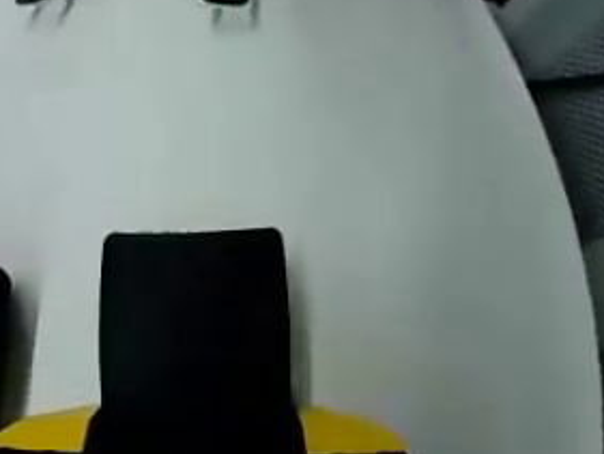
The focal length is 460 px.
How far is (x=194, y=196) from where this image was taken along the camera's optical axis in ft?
0.494

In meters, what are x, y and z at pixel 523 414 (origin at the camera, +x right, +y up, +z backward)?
(0.080, -0.064, -0.137)

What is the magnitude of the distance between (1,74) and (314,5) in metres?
0.148

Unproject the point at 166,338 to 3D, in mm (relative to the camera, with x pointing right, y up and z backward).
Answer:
(-30, -26, -101)

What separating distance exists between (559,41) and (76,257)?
242 mm

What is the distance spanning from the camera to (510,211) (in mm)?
166

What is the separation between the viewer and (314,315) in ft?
0.463

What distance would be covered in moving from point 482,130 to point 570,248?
6.1 centimetres

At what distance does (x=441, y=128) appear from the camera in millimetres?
176

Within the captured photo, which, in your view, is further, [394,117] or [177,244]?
[394,117]

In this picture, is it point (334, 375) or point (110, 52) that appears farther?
point (110, 52)

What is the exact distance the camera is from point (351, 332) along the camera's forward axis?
141mm

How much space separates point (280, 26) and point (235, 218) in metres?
0.093

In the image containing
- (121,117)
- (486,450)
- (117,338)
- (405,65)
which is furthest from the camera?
(405,65)

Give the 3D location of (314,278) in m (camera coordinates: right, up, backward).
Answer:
(0.004, -0.016, -0.146)

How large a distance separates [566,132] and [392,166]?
0.110 meters

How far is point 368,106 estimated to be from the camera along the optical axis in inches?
6.90

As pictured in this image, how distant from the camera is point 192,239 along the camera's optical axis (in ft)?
0.358

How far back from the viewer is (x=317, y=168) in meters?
0.161

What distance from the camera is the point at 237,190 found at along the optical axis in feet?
0.505

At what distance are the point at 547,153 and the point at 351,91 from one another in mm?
92

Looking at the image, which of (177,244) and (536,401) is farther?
(536,401)

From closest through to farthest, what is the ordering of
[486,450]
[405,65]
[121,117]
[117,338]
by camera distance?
[117,338], [486,450], [121,117], [405,65]
